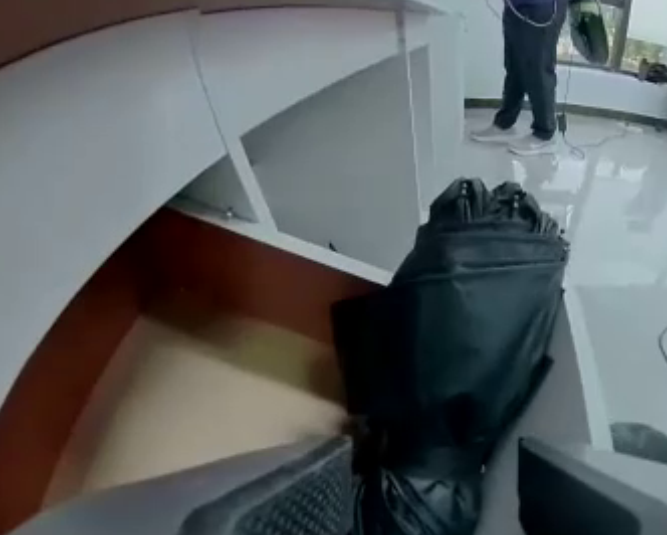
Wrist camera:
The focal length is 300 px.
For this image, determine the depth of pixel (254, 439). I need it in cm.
18.5
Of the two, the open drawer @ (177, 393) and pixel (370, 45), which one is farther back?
pixel (370, 45)
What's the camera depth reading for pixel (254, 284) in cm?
21.8
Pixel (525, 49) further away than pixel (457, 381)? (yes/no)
yes
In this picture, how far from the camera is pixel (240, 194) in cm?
18.8
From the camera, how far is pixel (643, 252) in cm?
76.0
